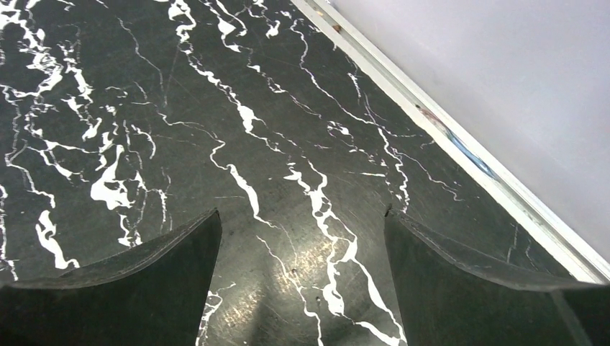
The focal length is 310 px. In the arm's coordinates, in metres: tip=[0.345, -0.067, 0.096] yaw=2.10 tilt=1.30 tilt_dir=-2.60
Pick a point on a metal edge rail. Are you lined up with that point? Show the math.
Metal edge rail: at (446, 137)
Where the gripper would land, going straight down: (300, 247)
Gap right in the image ≈ 0.122 m
Gap up in the image ≈ 0.087 m
Image right, in the arm's axes = (cos(yaw), sin(yaw)) = (cos(2.10), sin(2.10)) = (-0.505, 0.863)
Image up, in the arm's axes = (-sin(yaw), cos(yaw)) = (-0.863, -0.505)
Move = gap right × image right + gap up × image up = 0.122 × (-0.505, 0.863) + 0.087 × (-0.863, -0.505) = (-0.137, 0.061) m
Goal = tip + move = (0.345, -0.067) + (-0.137, 0.061) = (0.208, -0.006) m
Length of the move = √((-0.137)² + 0.061²) = 0.150 m
Lined up (within 0.02 m)? 0.150 ≥ 0.02, so no
